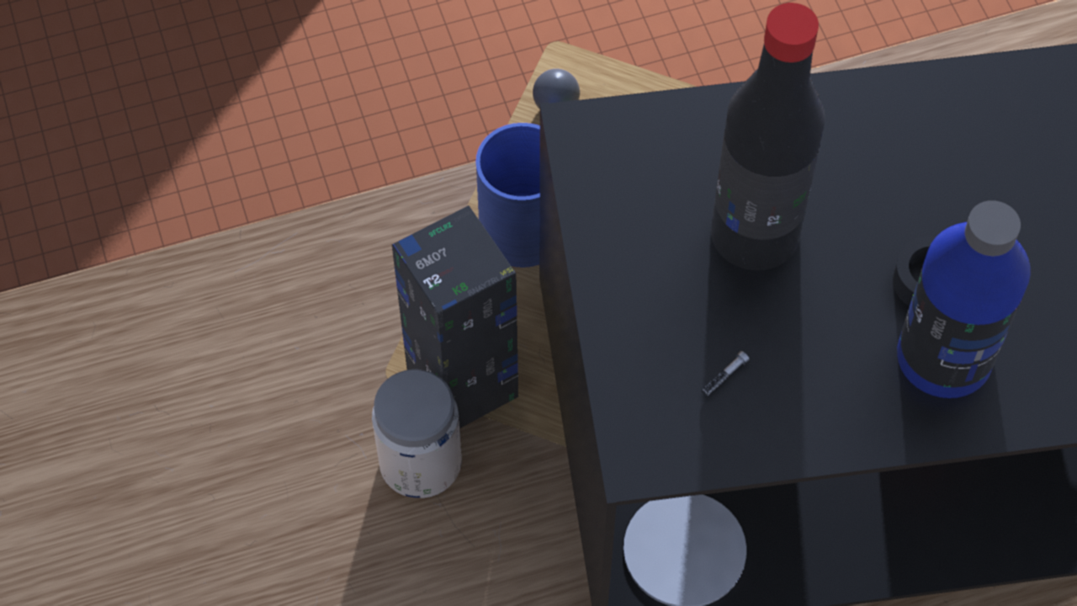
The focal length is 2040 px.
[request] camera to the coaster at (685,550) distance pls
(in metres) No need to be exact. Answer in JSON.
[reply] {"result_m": 1.5}
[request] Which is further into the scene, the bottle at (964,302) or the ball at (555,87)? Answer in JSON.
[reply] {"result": "ball"}
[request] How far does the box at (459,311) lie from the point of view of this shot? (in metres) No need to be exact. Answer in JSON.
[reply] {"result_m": 1.4}
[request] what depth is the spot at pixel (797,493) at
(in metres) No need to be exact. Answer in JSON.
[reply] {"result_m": 1.5}
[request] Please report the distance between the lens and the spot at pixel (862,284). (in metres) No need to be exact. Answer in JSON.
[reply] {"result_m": 1.4}
